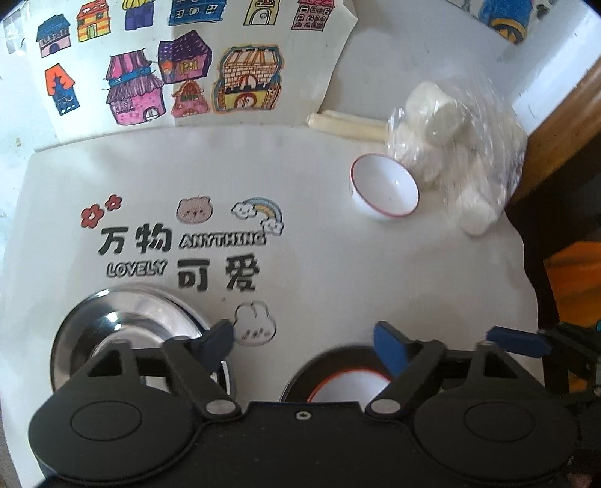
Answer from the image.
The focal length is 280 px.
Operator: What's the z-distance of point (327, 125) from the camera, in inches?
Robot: 13.6 in
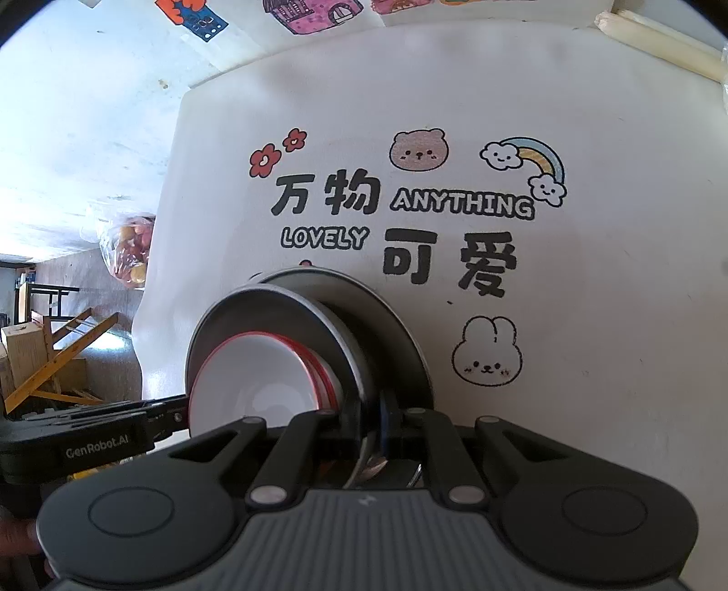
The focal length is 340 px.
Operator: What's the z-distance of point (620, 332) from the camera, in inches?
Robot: 6.1 in
